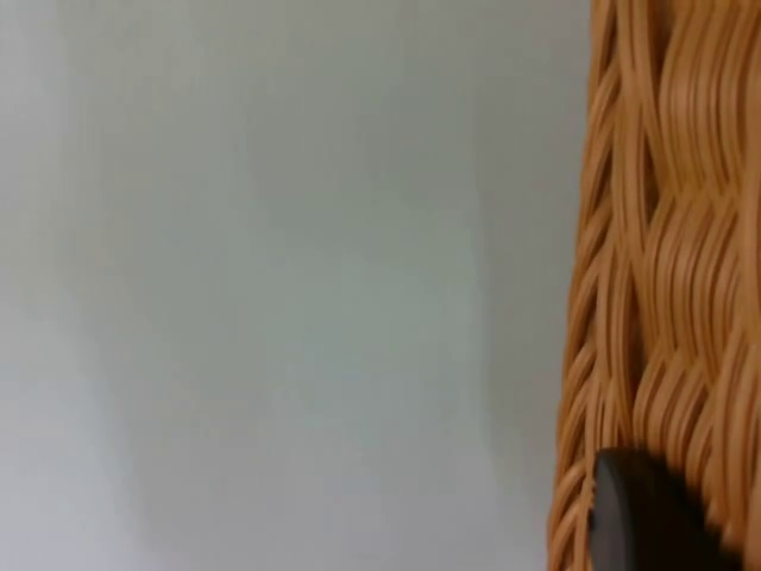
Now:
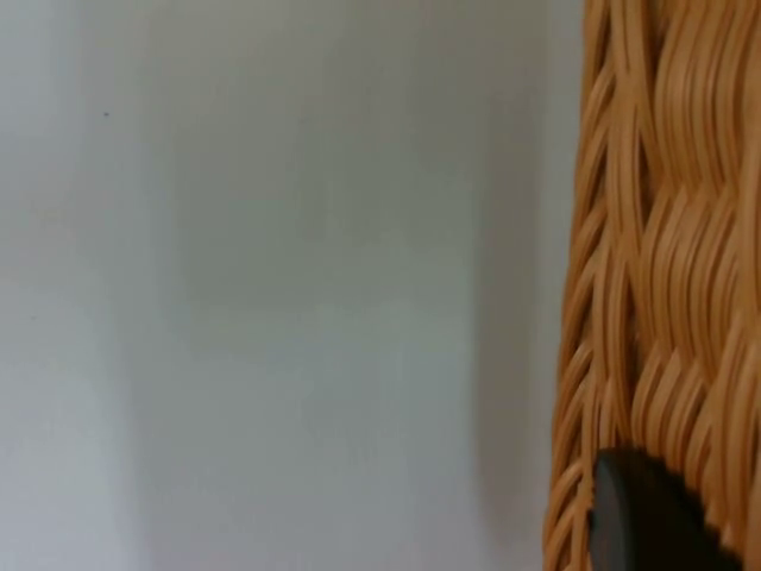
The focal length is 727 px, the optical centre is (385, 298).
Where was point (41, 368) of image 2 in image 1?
[26, 482]
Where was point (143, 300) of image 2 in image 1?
[104, 413]
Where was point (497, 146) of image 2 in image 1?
[417, 223]
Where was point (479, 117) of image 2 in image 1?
[394, 200]
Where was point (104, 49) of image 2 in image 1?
[37, 217]
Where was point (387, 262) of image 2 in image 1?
[324, 342]
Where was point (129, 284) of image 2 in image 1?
[89, 403]
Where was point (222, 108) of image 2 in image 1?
[149, 243]
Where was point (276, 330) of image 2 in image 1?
[228, 418]
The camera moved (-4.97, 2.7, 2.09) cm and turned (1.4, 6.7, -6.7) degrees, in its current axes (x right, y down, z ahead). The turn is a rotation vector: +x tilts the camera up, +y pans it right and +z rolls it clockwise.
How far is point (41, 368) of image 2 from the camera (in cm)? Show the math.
Match in image 1: (26, 482)
Lens distortion: small
Corrected for the turn = (26, 482) rotated by (-1.4, -6.7, 6.7) degrees = (-112, 463)
Parallax in x = -112 − 41 = -153 px
Pixels from centre = -112 − 385 = -497 px
Depth = (focal length × move right − pixels from centre × move ahead) / parallax = (727 × (-4.97) − (-497) × 2.09) / (-153) = (-3613.19 − (-1038.73)) / (-153) = -2574.46 / (-153) = 16.8 cm
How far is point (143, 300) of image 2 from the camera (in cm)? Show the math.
Match in image 1: (104, 413)
Lens distortion: small
Corrected for the turn = (104, 413) rotated by (-1.4, -6.7, 6.7) degrees = (-14, 397)
Parallax in x = -14 − 143 = -157 px
Pixels from centre = -14 − 385 = -399 px
Depth = (focal length × move right − pixels from centre × move ahead) / parallax = (727 × (-4.97) − (-399) × 2.09) / (-157) = (-3613.19 − (-833.91)) / (-157) = -2779.28 / (-157) = 17.7 cm
